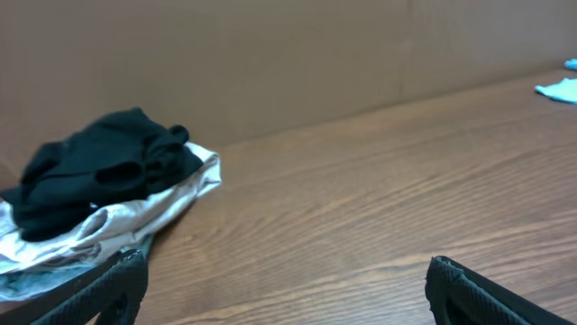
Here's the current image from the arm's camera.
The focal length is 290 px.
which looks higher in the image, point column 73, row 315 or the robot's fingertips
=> The robot's fingertips.
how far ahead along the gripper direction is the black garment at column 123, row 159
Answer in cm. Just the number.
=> 23.8
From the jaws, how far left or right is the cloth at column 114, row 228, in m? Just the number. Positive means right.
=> -0.186
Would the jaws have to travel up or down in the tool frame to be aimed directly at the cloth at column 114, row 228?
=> down
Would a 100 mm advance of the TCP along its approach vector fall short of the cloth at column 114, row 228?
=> Yes.
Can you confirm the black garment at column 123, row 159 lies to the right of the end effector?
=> No.
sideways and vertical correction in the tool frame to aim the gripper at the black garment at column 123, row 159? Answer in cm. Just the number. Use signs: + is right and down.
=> (-19.5, 7.4)
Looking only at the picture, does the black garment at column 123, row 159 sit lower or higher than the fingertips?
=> Higher.
